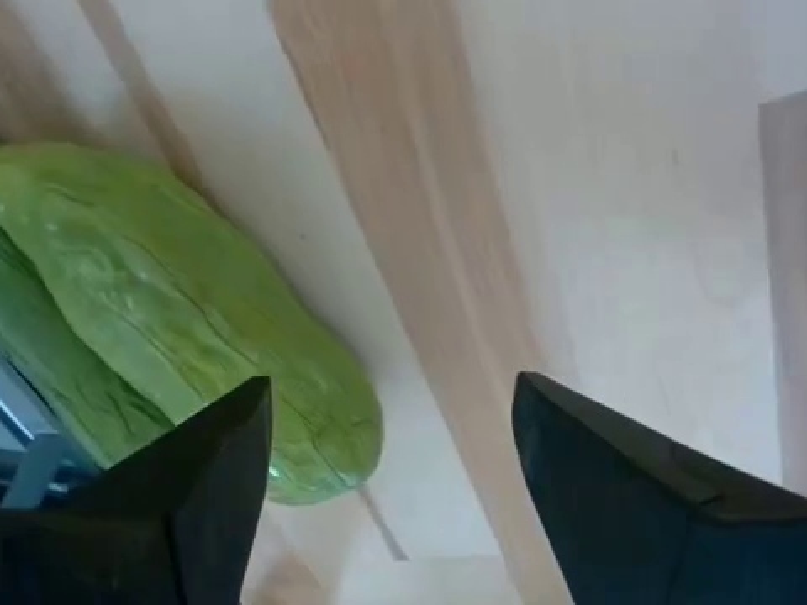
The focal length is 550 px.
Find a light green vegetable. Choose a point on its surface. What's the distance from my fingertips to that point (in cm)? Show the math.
Where the fingertips would meet: at (396, 399), depth ≈ 10.9 cm
Light green vegetable: at (177, 301), depth ≈ 12.8 cm
Ahead = object depth − fingertip depth = 12.8 − 10.9 = 1.9 cm
Right of the fingertips ≈ -5.0 cm
Down from the fingertips ≈ -2.0 cm
Straight-line distance = √(ahead² + right² + down²) = √(1.9² + (-5.0)² + (-2.0)²) = 5.7 cm
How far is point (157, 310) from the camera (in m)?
0.127
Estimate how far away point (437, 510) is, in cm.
19.8
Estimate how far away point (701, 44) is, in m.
0.103
